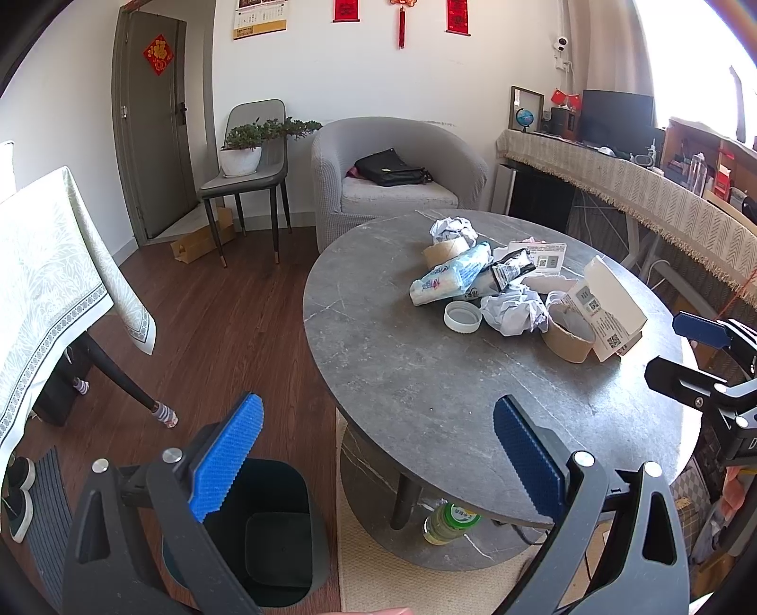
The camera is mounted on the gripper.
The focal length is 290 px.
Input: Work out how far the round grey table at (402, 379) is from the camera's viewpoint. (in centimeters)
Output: Around 18.6 cm.
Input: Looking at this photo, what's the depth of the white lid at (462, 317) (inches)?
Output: Around 9.2 in.
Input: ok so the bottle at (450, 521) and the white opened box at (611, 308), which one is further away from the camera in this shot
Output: The bottle.
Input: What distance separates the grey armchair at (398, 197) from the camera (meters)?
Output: Around 1.062 m.
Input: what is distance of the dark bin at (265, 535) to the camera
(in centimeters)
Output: Around 45.2 cm.
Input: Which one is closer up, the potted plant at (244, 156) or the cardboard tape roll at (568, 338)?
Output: The cardboard tape roll.
